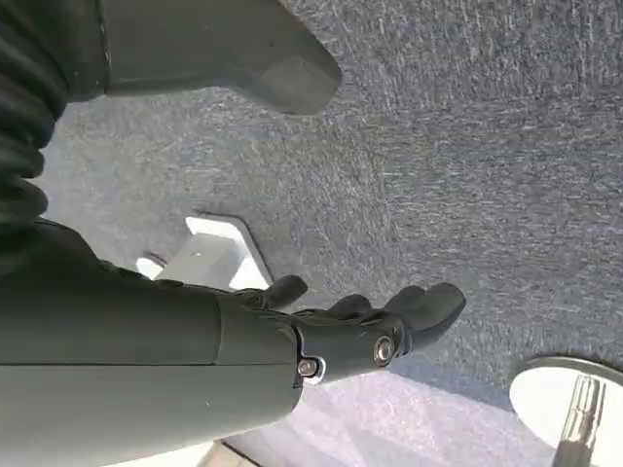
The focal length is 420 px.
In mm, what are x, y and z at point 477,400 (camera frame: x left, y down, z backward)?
(-463, 466, -1130)

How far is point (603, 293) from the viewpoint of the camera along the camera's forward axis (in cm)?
69.7

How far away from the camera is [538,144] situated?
2.002ft

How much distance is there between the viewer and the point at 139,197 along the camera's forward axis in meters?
1.55

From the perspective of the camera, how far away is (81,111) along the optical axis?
4.628 feet

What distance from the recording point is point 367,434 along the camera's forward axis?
1.77 m

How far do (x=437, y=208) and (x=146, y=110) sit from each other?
0.85m

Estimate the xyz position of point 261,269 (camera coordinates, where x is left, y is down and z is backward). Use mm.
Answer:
(150, 113, -1315)

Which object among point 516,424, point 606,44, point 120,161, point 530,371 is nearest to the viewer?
point 606,44

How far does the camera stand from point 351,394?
5.197 feet

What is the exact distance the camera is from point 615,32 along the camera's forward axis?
0.48m

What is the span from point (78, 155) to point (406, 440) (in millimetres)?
1641

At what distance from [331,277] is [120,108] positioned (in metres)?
0.79

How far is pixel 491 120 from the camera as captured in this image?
63.2 centimetres

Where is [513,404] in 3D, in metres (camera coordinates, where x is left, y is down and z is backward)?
(-0.486, 0.412, -0.967)

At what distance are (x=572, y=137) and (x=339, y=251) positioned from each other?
609mm

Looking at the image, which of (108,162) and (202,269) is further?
(108,162)

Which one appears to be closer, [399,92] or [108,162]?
[399,92]

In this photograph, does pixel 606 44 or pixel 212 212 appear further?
pixel 212 212

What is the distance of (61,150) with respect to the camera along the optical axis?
169.6 cm

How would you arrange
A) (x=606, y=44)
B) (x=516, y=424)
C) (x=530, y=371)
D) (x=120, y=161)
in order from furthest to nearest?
(x=120, y=161) → (x=516, y=424) → (x=530, y=371) → (x=606, y=44)

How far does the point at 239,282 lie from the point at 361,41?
0.95m

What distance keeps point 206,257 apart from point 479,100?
2.933 ft
